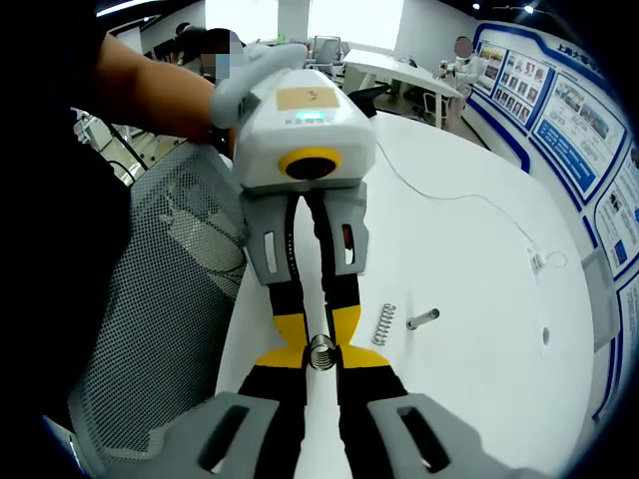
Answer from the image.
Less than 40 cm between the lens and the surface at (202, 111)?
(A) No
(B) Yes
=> (B)
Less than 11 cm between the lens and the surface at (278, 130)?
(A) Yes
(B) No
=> (A)
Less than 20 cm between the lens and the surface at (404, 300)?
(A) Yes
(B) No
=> (B)
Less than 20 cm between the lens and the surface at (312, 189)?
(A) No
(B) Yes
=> (B)
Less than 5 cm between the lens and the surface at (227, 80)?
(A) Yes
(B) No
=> (B)
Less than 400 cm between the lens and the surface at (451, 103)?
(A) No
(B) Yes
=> (B)
